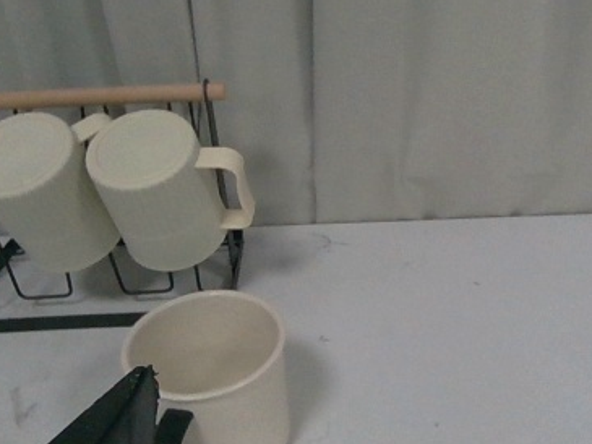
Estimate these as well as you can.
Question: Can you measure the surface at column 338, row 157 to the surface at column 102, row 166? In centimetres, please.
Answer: ~23.1 cm

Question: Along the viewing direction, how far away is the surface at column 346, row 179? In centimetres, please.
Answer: The camera is 60.7 cm from the surface at column 346, row 179.

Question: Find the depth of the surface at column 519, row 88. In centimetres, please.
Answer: Looks like 54.6 cm.

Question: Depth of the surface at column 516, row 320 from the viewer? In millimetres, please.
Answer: I'd say 500 mm.

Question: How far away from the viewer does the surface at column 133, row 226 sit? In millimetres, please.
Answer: It's roughly 448 mm from the lens.

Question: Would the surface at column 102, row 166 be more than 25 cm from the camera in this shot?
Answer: yep

